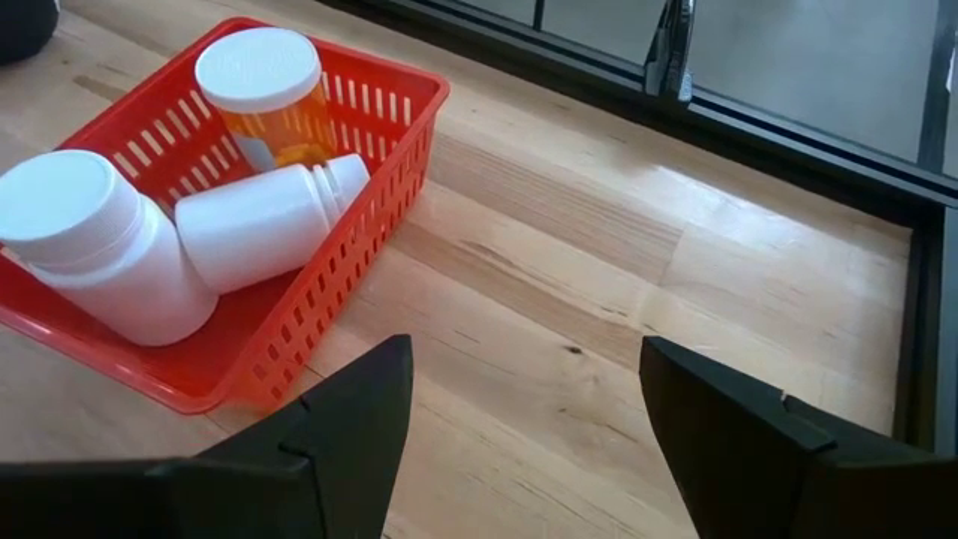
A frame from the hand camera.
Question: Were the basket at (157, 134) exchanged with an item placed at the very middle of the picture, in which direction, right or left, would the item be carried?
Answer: Left

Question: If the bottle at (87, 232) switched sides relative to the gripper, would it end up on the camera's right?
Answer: Yes

